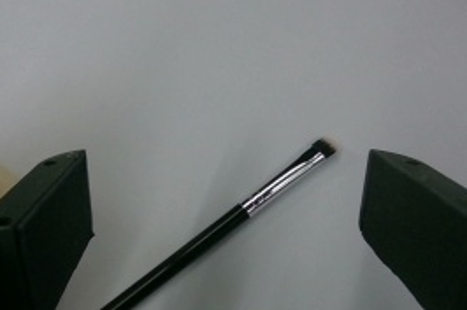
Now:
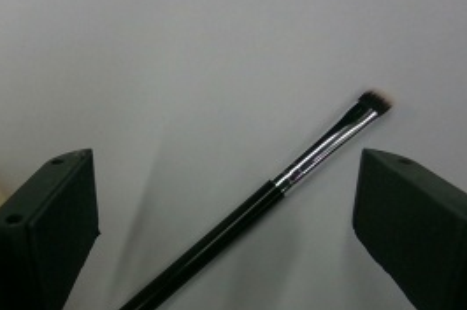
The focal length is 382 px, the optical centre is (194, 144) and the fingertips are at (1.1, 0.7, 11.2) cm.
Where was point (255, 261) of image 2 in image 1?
[222, 272]
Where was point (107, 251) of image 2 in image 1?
[109, 250]
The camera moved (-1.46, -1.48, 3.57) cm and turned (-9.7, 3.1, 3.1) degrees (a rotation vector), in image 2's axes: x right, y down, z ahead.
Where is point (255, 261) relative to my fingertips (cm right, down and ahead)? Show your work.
In image 1: (222, 272)
Lens distortion: small
Without the rotation = (222, 272) rotated by (9.7, -3.1, -3.1) degrees = (205, 202)
Disparity in y = 202 − 261 = -59 px
Pixels from centre = 202 − 144 = 58 px
Depth = (focal length × move down − pixels from centre × move ahead) / disparity = (382 × (-1.48) − 58 × 3.57) / (-59) = (-565.36 − 207.06) / (-59) = -772.42 / (-59) = 13.1 cm
Right of the camera = (x − centre x) × depth / focal length = (255 − 194) × 13.1 / 382 = 2.1 cm
Down from the camera = (y − centre y) × depth / focal length = (261 − 144) × 13.1 / 382 = 4.0 cm
From the fingertips = (right, down, depth) − fingertips = (2.1, 4.0, 13.1) − (1.1, 0.7, 11.2) = (1.0, 3.3, 1.9) cm
Between the fingers? no
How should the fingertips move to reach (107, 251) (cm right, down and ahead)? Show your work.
In image 1: (109, 250)
Lens distortion: small
Without the rotation = (109, 250) rotated by (9.7, -3.1, -3.1) degrees = (94, 189)
Disparity in y = 189 − 251 = -62 px
Pixels from centre = 189 − 144 = 45 px
Depth = (focal length × move down − pixels from centre × move ahead) / disparity = (382 × (-1.48) − 45 × 3.57) / (-62) = (-565.36 − 160.65) / (-62) = -726.01 / (-62) = 11.7 cm
Right of the camera = (x − centre x) × depth / focal length = (107 − 194) × 11.7 / 382 = -2.7 cm
Down from the camera = (y − centre y) × depth / focal length = (251 − 144) × 11.7 / 382 = 3.3 cm
From the fingertips = (right, down, depth) − fingertips = (-2.7, 3.3, 11.7) − (1.1, 0.7, 11.2) = (-3.8, 2.6, 0.5) cm
Between the fingers? no
